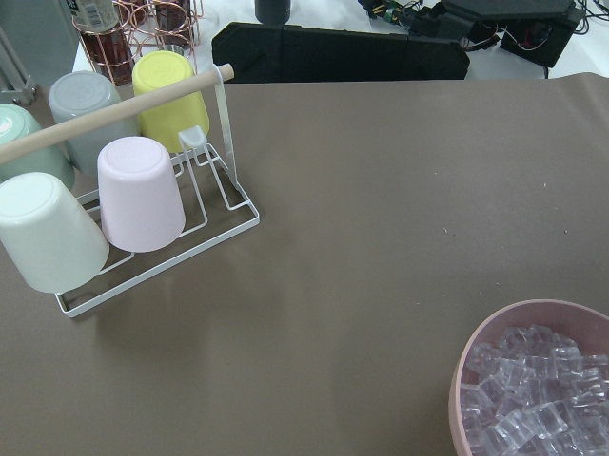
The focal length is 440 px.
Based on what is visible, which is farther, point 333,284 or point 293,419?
point 333,284

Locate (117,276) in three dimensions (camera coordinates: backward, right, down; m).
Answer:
(-0.480, -0.203, 0.050)

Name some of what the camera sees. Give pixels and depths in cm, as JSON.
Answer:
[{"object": "cup rack", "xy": [231, 231], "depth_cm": 50.8}]

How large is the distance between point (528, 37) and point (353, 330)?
70.2 cm

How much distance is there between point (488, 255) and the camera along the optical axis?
0.525 meters

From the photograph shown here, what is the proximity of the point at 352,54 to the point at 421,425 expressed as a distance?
0.514m

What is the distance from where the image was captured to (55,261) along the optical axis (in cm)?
35.7

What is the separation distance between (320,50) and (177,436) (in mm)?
545

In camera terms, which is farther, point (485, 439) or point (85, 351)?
point (85, 351)

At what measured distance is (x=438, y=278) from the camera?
0.504m

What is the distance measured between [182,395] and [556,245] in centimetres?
46.0

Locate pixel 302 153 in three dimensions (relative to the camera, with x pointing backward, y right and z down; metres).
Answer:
(-0.585, -0.004, -0.102)

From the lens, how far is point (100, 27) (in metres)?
0.657

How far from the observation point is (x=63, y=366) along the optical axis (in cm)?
43.0

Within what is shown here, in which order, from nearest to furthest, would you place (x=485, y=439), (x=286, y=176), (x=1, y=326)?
1. (x=485, y=439)
2. (x=1, y=326)
3. (x=286, y=176)

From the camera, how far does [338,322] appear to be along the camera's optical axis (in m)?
0.470

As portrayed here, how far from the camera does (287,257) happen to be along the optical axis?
19.89 inches

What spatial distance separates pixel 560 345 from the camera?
409 millimetres
